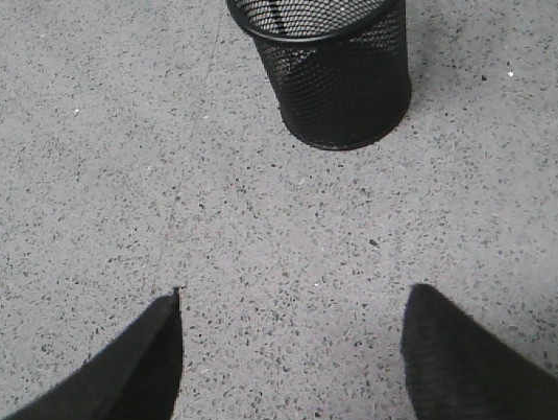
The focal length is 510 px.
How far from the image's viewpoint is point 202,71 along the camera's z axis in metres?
0.358

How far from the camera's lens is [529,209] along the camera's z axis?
25.8 centimetres

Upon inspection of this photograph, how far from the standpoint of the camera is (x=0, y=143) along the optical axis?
374 mm

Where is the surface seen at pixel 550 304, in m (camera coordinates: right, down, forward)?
(0.126, 0.044, 0.237)

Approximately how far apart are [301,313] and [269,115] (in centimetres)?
13.1

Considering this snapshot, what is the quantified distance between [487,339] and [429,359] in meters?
0.014

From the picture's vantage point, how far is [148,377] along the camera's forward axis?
9.1cm

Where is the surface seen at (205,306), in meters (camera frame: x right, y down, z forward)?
(-0.039, 0.052, 0.280)

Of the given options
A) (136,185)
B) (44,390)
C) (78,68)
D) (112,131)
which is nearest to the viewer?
(44,390)

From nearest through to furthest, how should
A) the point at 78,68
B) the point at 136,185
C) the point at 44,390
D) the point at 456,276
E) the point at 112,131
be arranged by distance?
the point at 456,276 → the point at 44,390 → the point at 136,185 → the point at 112,131 → the point at 78,68

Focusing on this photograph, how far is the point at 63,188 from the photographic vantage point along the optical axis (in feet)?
1.121

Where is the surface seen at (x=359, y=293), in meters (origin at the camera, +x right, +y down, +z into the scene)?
(0.041, 0.042, 0.262)

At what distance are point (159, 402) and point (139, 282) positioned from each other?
209mm

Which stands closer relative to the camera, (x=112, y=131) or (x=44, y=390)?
(x=44, y=390)

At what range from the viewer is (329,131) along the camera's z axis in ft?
0.947

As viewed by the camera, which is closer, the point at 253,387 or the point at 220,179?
the point at 253,387

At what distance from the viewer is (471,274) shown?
25.2 cm

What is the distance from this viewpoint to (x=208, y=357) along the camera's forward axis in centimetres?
26.7

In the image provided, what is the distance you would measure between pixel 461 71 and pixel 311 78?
112mm

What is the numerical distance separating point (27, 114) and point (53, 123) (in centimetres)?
2.8

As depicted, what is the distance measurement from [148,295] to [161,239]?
0.109ft

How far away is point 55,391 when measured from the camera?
0.262 ft

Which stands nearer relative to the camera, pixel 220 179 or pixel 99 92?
pixel 220 179
